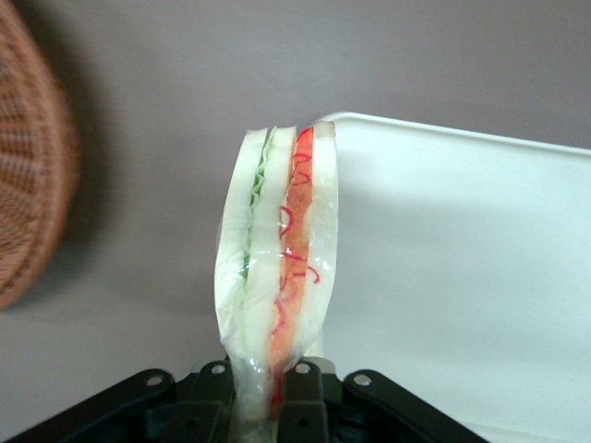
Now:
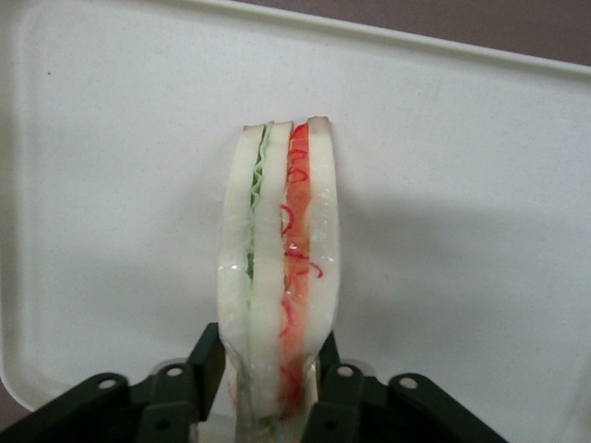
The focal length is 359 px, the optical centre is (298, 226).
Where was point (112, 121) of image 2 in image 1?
[372, 206]
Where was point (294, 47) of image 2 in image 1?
[514, 156]
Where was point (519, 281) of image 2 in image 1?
out of view
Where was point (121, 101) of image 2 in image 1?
[381, 193]
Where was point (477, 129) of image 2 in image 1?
out of view
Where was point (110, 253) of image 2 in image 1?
[356, 297]
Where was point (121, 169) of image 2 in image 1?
[374, 239]
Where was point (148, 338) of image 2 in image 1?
[376, 358]
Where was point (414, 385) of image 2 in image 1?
on the gripper
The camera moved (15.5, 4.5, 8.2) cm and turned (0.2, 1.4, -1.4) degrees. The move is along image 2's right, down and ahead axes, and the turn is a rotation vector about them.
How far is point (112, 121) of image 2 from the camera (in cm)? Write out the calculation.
Match in image 1: (372, 206)
Lens distortion: small
With the camera's turn undone = (372, 206) rotated by (-0.2, -1.4, 1.4) degrees = (363, 209)
Disparity in x = 363 - 112 = 251 px
Pixels from centre = 363 - 298 = 65 px
Depth = (focal length * move right - pixels from centre * move ahead) / disparity = (359 * 15.5 - 65 * 8.2) / 251 = (5564.5 - 533) / 251 = 5031.5 / 251 = 20.0 cm
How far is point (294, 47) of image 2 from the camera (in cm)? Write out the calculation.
Match in image 1: (514, 156)
Lens distortion: small
With the camera's turn undone = (514, 156) rotated by (-0.2, -1.4, 1.4) degrees = (504, 163)
Disparity in x = 504 - 294 = 210 px
Pixels from centre = 504 - 298 = 206 px
Depth = (focal length * move right - pixels from centre * move ahead) / disparity = (359 * 15.5 - 206 * 8.2) / 210 = (5564.5 - 1689.2) / 210 = 3875.3 / 210 = 18.5 cm
